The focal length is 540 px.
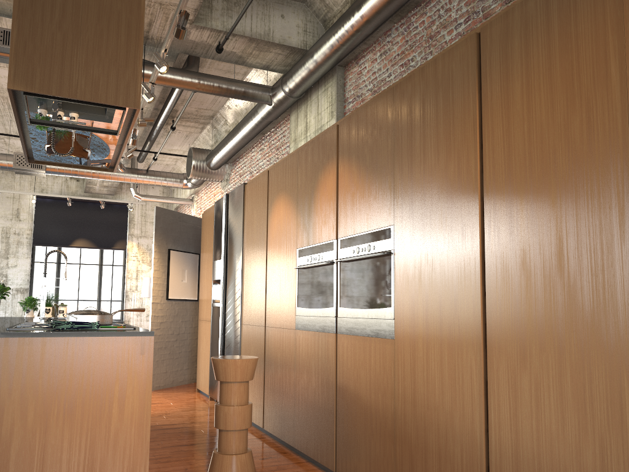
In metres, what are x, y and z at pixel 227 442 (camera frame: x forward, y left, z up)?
(4.54, 0.72, -1.57)

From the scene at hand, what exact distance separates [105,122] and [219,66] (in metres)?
5.84

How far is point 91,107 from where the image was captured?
312 centimetres

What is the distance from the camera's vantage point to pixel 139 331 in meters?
2.92

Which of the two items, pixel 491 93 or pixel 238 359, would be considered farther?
pixel 238 359

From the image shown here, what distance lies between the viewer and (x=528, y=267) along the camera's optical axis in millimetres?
2692

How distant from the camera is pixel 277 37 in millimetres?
6750

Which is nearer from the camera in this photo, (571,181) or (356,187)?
(571,181)

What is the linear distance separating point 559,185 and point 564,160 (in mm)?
114

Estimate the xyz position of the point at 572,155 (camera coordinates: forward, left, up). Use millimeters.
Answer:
(2489, -1181, 450)

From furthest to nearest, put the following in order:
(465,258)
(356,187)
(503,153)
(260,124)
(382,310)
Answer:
(260,124) > (356,187) > (382,310) > (465,258) > (503,153)

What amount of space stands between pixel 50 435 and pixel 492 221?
8.28 ft

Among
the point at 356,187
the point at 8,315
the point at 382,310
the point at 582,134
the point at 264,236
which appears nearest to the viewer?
the point at 582,134

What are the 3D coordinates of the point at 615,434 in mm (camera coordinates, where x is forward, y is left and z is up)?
(2226, -1232, -741)

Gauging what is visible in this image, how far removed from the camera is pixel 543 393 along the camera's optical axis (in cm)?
257

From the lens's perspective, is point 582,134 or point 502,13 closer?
point 582,134

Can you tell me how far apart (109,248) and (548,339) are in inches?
590

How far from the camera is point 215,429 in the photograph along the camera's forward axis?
6.28 meters

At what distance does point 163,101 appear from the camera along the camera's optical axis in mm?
10271

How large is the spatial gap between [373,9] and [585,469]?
4.36 m

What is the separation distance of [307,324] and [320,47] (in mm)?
3157

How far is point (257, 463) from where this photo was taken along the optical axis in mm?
4908

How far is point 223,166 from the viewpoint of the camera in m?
11.2
